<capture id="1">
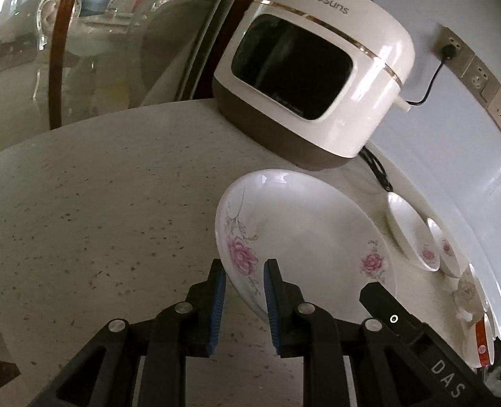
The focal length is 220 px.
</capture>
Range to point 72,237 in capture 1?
around 12.3 cm
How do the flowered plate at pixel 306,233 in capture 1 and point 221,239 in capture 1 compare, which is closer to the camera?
point 221,239 in capture 1
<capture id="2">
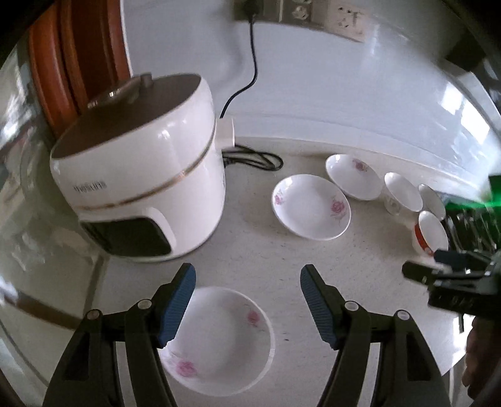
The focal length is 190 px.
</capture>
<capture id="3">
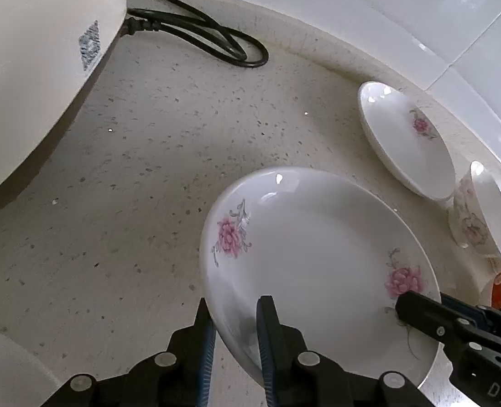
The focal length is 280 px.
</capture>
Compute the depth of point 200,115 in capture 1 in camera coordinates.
around 29.2 cm
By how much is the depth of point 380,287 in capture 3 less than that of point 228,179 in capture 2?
22.9 cm
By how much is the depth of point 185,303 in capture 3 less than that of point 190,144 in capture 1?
10.0 cm
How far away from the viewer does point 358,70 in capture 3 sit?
around 29.7 cm
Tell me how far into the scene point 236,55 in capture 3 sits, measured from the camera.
around 24.5 cm
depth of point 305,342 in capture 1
around 6.5 cm
